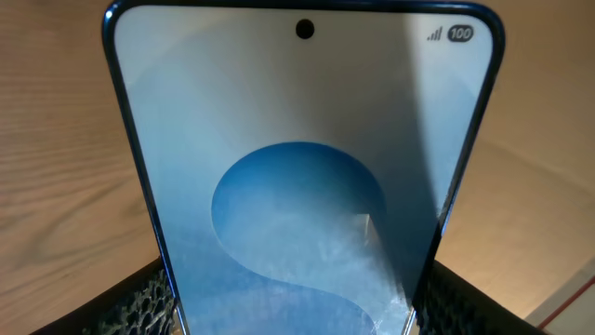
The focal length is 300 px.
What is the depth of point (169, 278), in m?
0.086
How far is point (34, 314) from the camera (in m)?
0.269
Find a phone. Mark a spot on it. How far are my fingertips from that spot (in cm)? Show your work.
Where the fingertips would meet: pixel (297, 275), depth ~ 9.5 cm
Phone: pixel (302, 103), depth ~ 6.5 cm
Ahead = object depth - fingertip depth = 6.5 - 9.5 = -3.0 cm
Right of the fingertips ~ 0.1 cm
Down from the fingertips ~ -4.8 cm
Straight-line distance = sqrt(ahead**2 + right**2 + down**2) = sqrt((-3.0)**2 + 0.1**2 + (-4.8)**2) = 5.7 cm
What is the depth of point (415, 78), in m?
0.062
